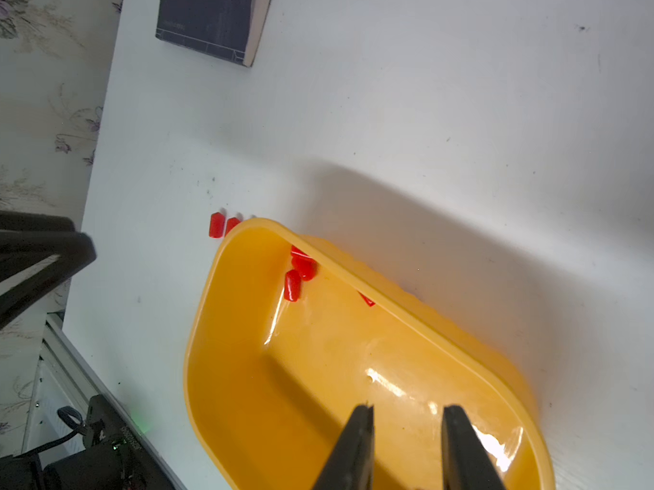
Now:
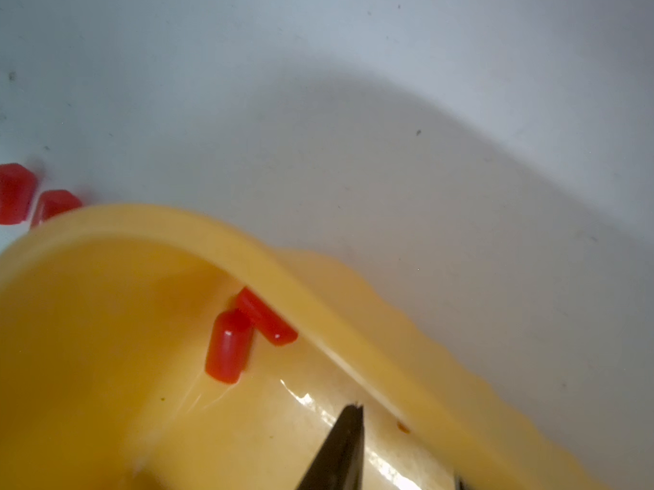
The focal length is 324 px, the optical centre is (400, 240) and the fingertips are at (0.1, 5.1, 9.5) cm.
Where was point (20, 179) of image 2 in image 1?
[220, 218]
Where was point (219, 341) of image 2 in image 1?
[287, 283]
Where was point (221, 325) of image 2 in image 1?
[288, 276]
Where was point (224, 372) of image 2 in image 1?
[291, 296]
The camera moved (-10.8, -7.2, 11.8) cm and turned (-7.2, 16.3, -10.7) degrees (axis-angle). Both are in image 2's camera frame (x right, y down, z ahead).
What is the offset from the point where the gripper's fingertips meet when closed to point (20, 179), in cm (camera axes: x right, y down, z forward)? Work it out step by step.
Same point in image 1: (220, 218)
Lens distortion: small
With the camera's turn undone = (220, 218) rotated by (7.2, -16.3, 10.7) degrees = (79, 113)
Disparity in y = 113 − 179 = -66 px
Pixels from centre = 113 − 240 = -127 px
Depth = (focal length × move down − pixels from centre × move ahead) ÷ disparity = (324 × (-7.2) − (-127) × 11.8) ÷ (-66) = (-2332.8 − (-1498.6)) ÷ (-66) = -834.2 ÷ (-66) = 12.6 cm
Right of the camera ≈ -14.9 cm
Down from the camera ≈ -2.2 cm
From the fingertips = (right, down, depth) − fingertips = (-14.9, -2.2, 12.6) − (0.1, 5.1, 9.5) = (-15.0, -7.3, 3.1) cm
Between the fingers? no
